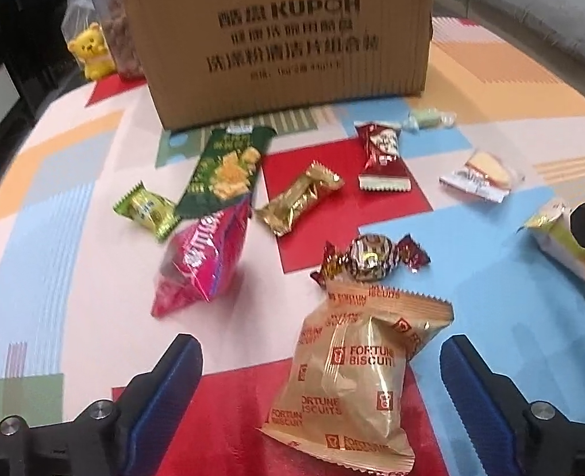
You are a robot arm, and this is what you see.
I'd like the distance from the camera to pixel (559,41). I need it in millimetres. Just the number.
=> 648
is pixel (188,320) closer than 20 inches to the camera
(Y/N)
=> Y
